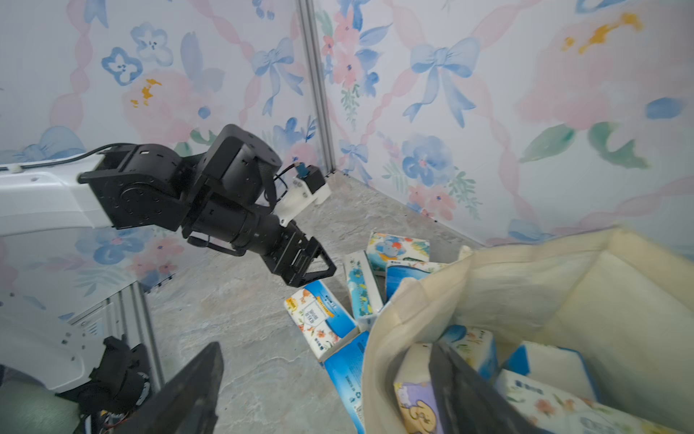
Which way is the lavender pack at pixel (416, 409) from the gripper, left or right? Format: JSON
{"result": "right"}
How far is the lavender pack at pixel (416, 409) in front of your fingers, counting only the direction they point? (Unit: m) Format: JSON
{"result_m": 0.07}
